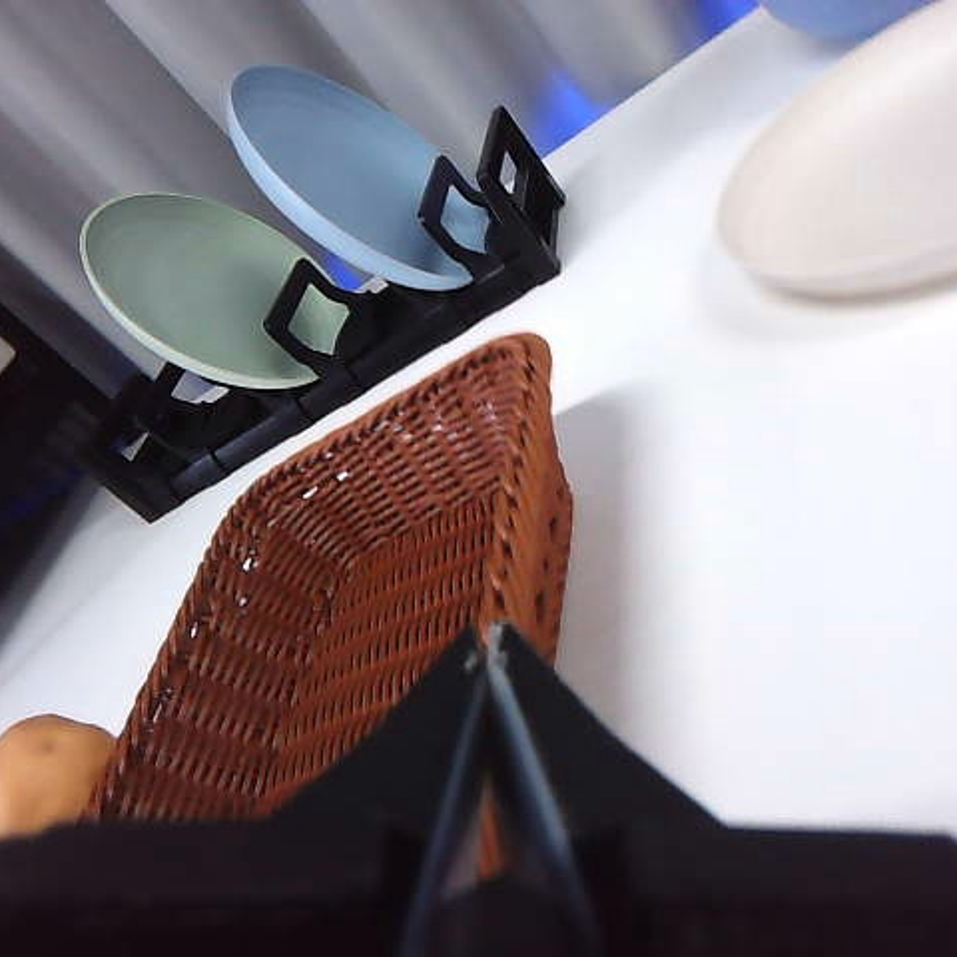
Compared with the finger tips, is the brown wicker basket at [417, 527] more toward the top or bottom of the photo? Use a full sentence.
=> The brown wicker basket at [417, 527] is closer to the top edge than the finger tips.
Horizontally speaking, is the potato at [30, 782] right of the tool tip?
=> no
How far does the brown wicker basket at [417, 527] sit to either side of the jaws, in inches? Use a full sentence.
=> The lateral move that lines the hand up with the brown wicker basket at [417, 527] is 1.4 inches to the left.
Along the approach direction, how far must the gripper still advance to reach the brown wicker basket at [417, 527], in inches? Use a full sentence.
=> Ignoring sideways offset, the brown wicker basket at [417, 527] is ahead of the fingertips along the gripper's pointing direction by 11.7 inches.
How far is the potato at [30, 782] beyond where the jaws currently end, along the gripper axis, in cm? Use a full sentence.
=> Moving straight along its axis, the tool tip reaches the level of the potato at [30, 782] after 18.9 centimeters.
